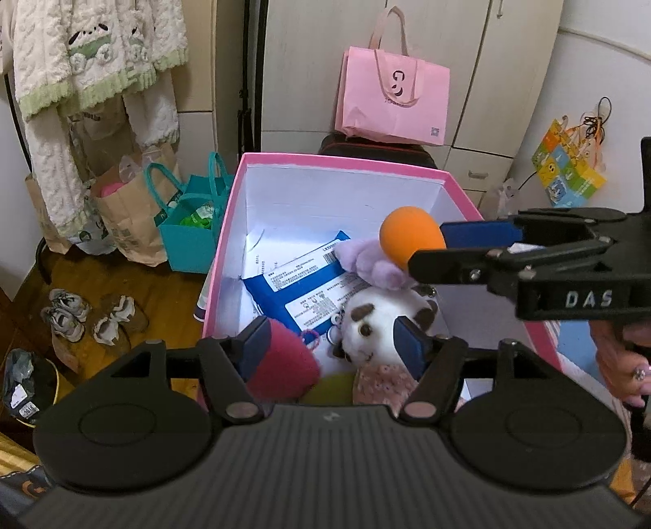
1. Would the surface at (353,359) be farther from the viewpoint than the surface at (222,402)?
Yes
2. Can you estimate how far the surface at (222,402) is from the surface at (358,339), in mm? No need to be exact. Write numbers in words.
One hundred fifty millimetres
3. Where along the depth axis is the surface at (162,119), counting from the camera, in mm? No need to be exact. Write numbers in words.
Eight hundred fifty-nine millimetres
